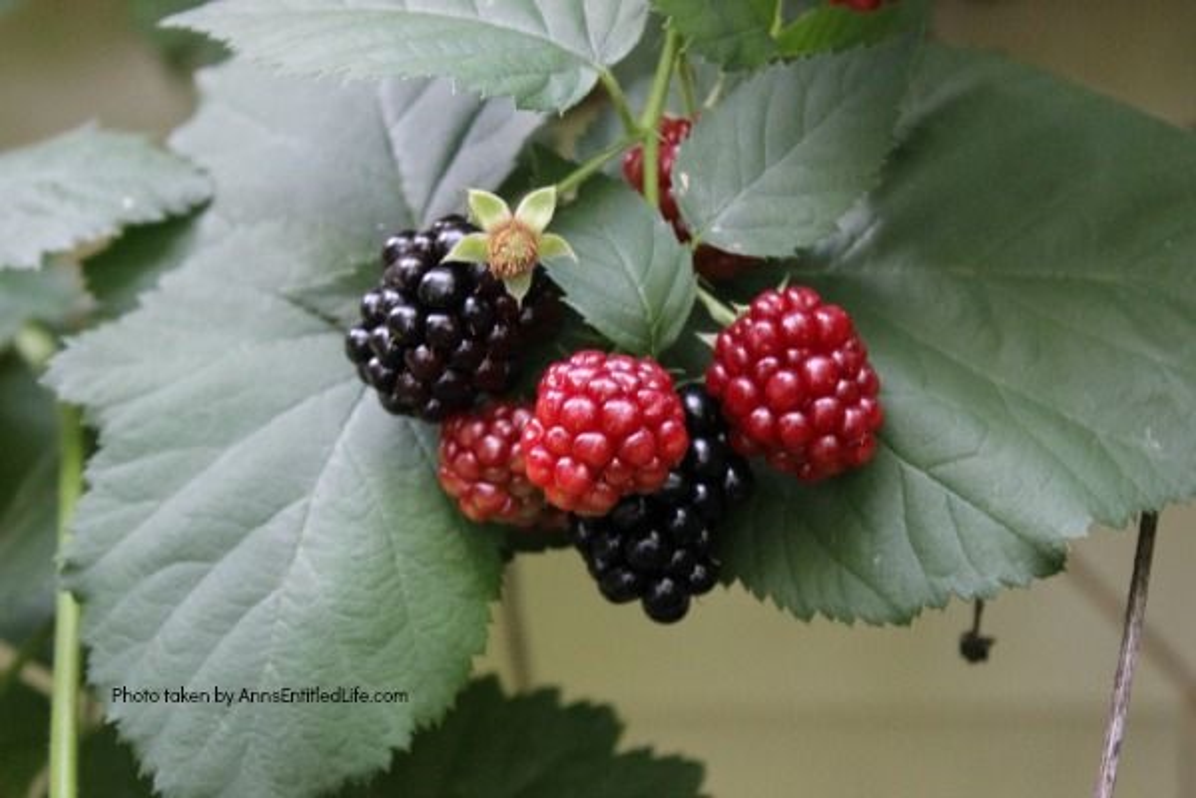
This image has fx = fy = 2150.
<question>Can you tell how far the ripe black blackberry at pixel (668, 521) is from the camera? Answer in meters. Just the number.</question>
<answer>0.22</answer>
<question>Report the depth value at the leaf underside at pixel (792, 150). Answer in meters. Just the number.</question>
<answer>0.22</answer>
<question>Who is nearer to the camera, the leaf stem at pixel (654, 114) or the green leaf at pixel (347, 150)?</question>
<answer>leaf stem</answer>
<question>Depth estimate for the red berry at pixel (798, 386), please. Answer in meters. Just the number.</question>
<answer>0.21</answer>
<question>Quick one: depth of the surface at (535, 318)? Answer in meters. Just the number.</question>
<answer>0.22</answer>
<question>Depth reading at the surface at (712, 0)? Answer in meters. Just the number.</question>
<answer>0.22</answer>
